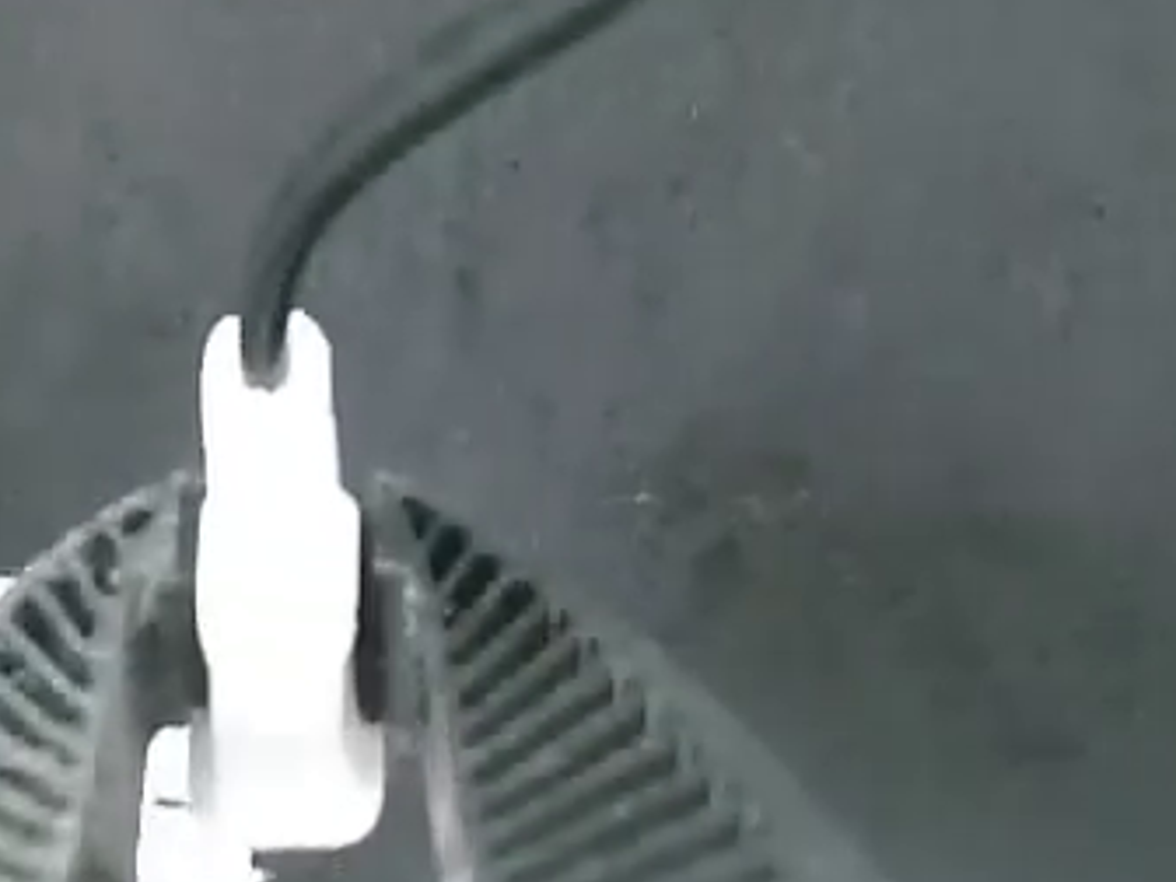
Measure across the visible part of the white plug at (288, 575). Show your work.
Actual size ≈ 4.1 cm
Edges: (288, 330), (288, 848)
Size in the image = 848 - 330 = 518 px
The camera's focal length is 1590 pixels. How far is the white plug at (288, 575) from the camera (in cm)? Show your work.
Distance from the camera = focal length × actual size / size in the image = 1590 × 4.1 / 518 = 12.6 cm
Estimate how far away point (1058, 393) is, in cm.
18.1
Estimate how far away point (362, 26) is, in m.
0.194
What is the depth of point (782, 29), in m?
0.190
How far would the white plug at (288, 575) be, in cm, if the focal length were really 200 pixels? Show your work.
Distance from the camera = focal length × actual size / size in the image = 200 × 4.1 / 518 = 1.6 cm
